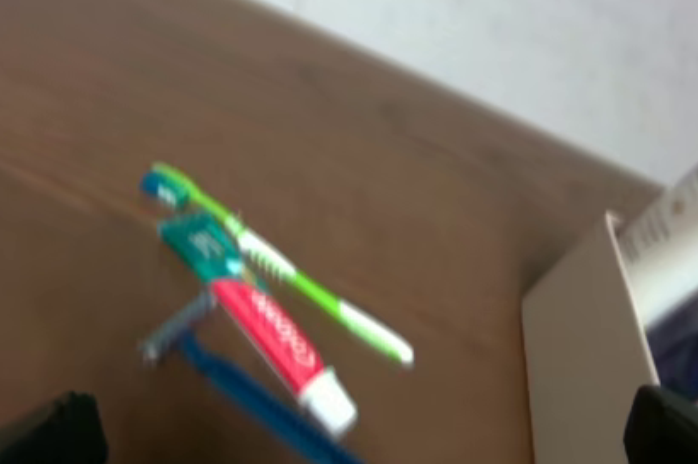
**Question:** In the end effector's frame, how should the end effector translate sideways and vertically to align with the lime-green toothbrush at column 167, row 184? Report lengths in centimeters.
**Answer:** 10.8 cm left, 5.0 cm down.

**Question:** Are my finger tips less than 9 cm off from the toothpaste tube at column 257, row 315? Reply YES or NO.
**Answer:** NO.

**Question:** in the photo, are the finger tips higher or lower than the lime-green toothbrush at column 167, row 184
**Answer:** Lower.

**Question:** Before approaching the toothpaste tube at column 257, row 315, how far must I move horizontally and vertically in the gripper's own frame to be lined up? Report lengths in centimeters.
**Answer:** 4.5 cm left, 8.8 cm down.

